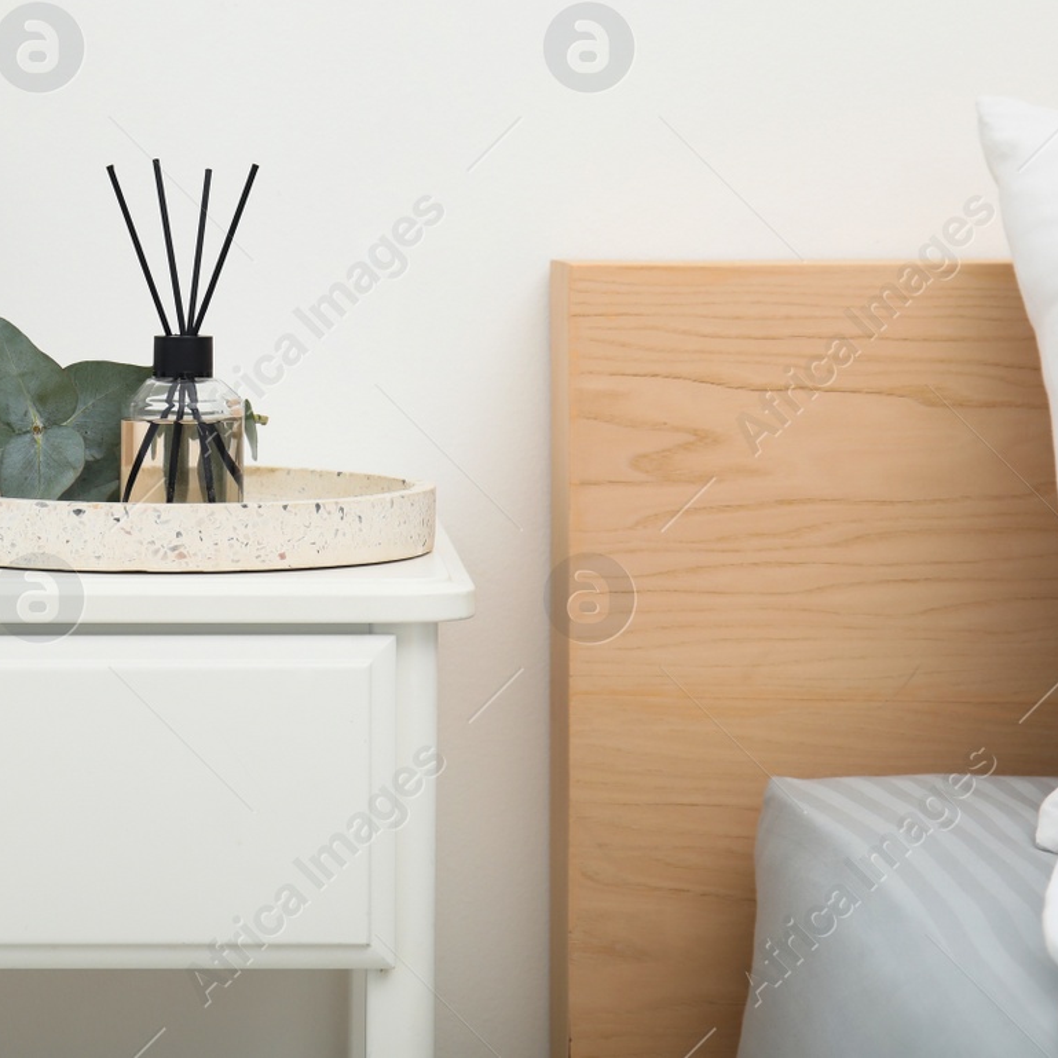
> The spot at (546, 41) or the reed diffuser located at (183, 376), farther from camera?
The spot at (546, 41)
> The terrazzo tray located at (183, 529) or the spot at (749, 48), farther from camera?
The spot at (749, 48)
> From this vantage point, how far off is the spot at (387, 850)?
Around 0.882m
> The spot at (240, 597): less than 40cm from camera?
No
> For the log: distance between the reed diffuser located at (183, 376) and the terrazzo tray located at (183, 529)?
Around 0.078m
